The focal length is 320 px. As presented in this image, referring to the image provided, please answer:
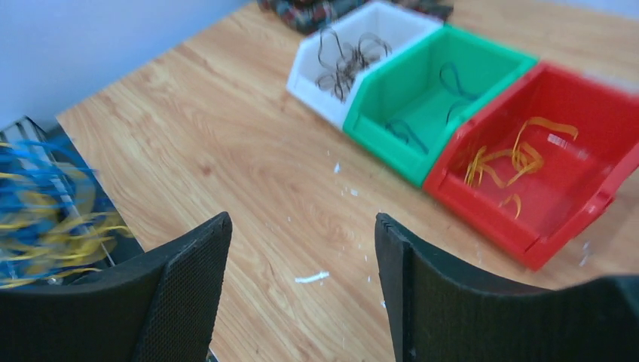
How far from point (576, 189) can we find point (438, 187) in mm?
144

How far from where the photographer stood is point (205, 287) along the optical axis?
112mm

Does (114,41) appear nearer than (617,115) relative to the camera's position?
No

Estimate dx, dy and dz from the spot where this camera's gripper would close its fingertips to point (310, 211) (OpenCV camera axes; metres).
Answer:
(-0.001, 0.017, 0.215)

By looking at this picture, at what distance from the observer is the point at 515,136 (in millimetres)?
366

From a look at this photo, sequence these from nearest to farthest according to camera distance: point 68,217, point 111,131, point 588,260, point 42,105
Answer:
point 588,260
point 68,217
point 111,131
point 42,105

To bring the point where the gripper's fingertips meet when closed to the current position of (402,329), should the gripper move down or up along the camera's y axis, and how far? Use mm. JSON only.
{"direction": "down", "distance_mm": 28}

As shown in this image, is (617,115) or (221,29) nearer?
(617,115)

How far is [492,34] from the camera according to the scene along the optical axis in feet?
1.650

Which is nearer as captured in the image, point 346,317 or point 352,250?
point 346,317

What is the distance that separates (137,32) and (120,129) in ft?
0.783

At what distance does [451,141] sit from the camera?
0.985 feet

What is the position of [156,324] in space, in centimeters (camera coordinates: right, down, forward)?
(-3.9, 3.5, 7.8)

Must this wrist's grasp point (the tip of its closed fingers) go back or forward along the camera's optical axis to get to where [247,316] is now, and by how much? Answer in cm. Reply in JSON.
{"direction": "forward", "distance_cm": 15.6}

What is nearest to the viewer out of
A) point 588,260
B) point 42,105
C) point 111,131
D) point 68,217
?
point 588,260

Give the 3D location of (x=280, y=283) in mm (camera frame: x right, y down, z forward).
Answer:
(-35, 103, 319)

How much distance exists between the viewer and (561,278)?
0.279m

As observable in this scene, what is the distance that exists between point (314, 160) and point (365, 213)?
0.328 feet

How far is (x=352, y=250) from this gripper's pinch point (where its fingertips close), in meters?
0.191

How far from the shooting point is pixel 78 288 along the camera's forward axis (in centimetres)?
6.1

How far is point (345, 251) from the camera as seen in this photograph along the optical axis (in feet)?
1.076

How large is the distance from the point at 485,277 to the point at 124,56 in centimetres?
74.8

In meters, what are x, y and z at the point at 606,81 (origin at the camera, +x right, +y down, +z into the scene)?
(0.368, -0.124, 0.407)

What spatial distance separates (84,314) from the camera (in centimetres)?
5.4

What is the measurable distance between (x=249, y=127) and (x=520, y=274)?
36.8 cm

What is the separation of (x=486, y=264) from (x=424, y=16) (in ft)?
1.404

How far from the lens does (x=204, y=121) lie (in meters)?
0.492
